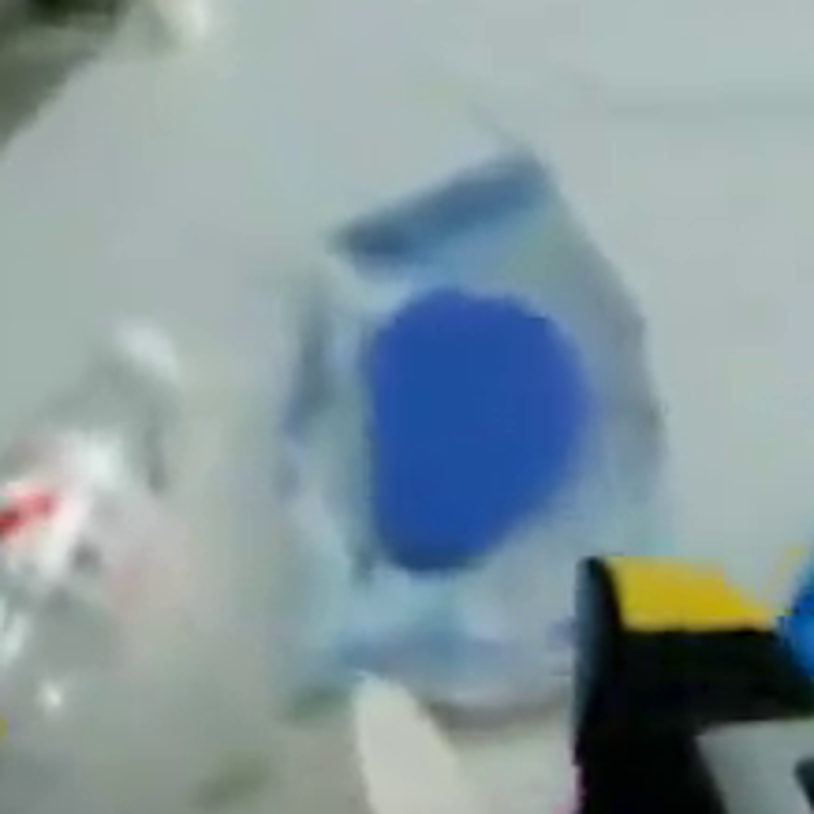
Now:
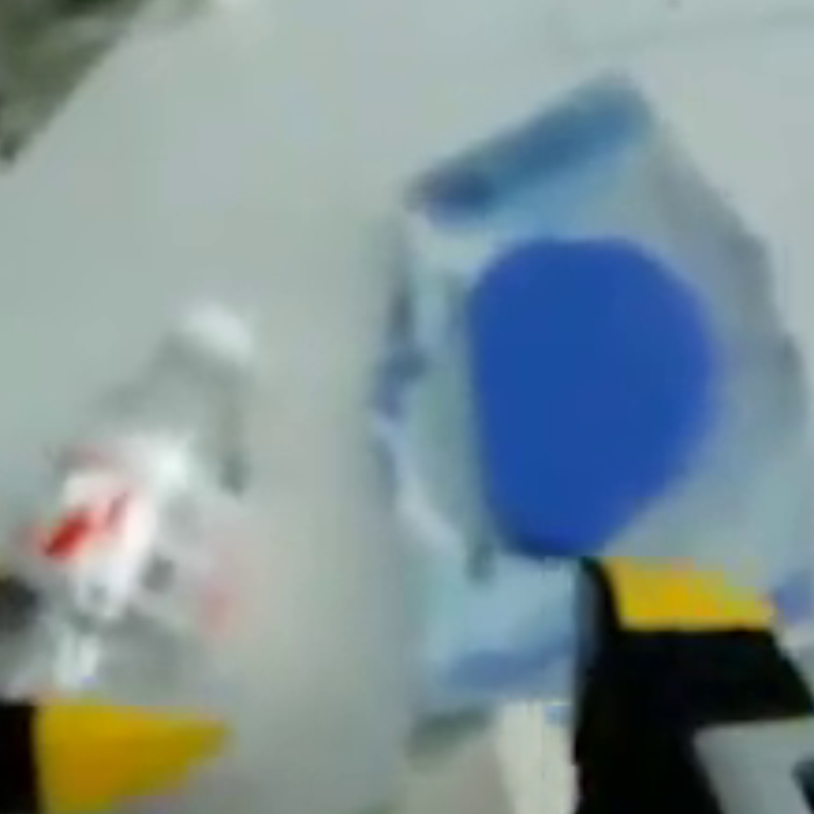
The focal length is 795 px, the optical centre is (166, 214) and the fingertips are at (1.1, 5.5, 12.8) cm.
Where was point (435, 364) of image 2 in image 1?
[341, 394]
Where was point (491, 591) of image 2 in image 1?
[372, 594]
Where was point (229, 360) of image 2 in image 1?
[159, 377]
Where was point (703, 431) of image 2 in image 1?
[571, 473]
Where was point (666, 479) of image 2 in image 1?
[531, 512]
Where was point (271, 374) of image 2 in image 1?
[195, 391]
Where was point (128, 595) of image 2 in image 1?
[58, 576]
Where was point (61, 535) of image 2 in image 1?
out of view
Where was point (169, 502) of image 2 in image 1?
[98, 498]
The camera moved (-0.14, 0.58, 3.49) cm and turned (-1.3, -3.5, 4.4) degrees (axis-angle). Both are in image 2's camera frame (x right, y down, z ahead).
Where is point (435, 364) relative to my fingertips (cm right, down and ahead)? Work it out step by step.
Same point in image 1: (341, 394)
Lens distortion: too large to triangulate
Depth ≈ 24.9 cm
Right of the camera ≈ 8.9 cm
Down from the camera ≈ 5.0 cm
Offset = (right, down, depth) - fingertips = (8.9, 5.0, 24.9) - (1.1, 5.5, 12.8) = (7.8, -0.5, 12.1) cm
Between the fingers? no
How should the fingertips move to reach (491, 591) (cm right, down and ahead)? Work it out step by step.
Same point in image 1: (372, 594)
Lens distortion: too large to triangulate
Depth ≈ 17.7 cm
Right of the camera ≈ 8.4 cm
Down from the camera ≈ 9.8 cm
Offset = (right, down, depth) - fingertips = (8.4, 9.8, 17.7) - (1.1, 5.5, 12.8) = (7.3, 4.3, 4.9) cm
Between the fingers? no
